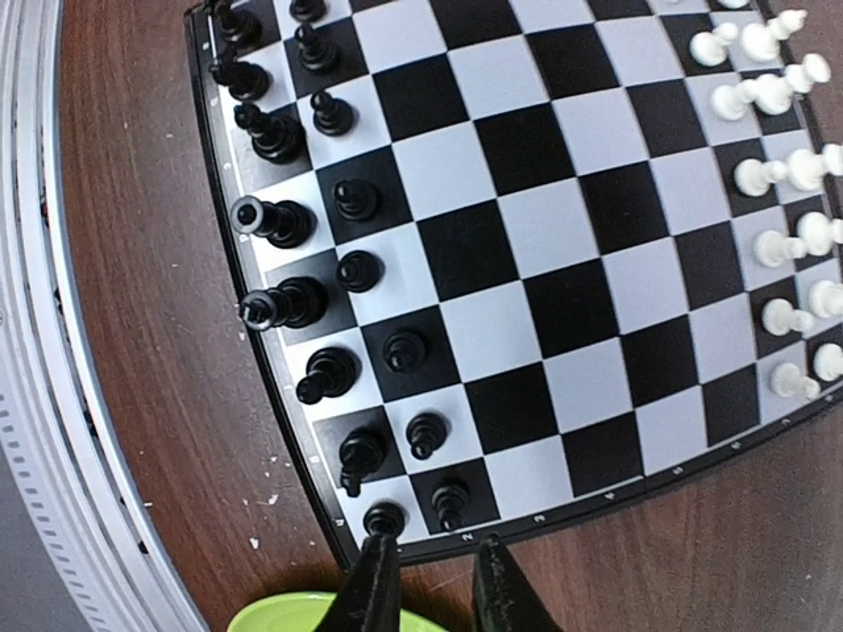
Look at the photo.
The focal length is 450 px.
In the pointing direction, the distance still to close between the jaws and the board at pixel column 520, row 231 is 9.7 centimeters.
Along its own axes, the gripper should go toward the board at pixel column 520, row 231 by 3.2 centimeters to the right and 5.0 centimeters up.
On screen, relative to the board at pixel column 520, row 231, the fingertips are lower.
